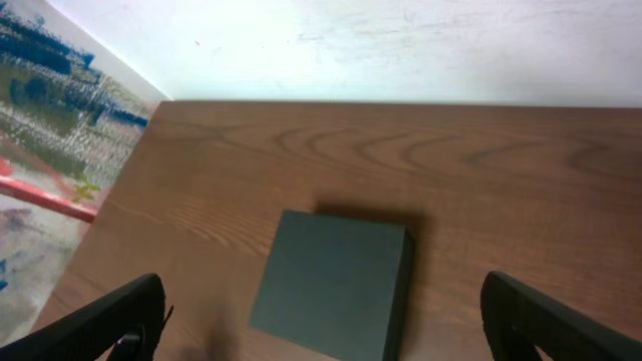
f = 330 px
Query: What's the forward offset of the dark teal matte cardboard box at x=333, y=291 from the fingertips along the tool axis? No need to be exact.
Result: Approx. 10 in.
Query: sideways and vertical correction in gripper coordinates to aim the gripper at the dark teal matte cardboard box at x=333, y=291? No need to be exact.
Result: Right by 1 in and down by 10 in.
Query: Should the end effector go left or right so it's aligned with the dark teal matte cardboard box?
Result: Right.
